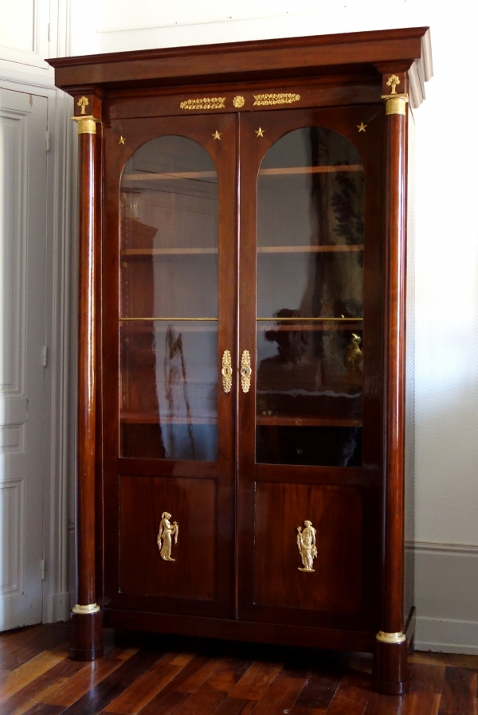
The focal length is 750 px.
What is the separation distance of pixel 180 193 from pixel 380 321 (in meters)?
0.86

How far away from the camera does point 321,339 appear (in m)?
2.61

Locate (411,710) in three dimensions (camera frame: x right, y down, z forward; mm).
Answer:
(536, 1097, 2322)

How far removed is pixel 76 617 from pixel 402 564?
1183 mm

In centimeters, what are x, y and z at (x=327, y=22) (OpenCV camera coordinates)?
(36, -135, 302)

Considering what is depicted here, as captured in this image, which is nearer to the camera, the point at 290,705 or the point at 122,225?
the point at 290,705

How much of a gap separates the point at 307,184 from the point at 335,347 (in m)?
0.58

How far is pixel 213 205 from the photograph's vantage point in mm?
2678

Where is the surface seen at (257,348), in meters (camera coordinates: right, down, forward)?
(0.07, -0.03, 2.64)

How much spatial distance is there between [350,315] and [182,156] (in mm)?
840

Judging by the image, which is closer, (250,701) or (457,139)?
(250,701)

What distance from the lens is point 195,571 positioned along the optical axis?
2697 millimetres

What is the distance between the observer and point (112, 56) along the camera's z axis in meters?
2.62

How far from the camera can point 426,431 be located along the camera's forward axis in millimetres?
2930

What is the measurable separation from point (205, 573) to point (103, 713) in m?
0.60

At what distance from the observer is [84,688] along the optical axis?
2.46 m

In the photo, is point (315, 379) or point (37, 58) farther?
point (37, 58)

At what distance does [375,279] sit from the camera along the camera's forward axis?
2.53m

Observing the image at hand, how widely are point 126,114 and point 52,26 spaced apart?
2.42 feet

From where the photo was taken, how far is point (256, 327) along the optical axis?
2.64 meters

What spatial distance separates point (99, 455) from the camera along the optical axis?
109 inches
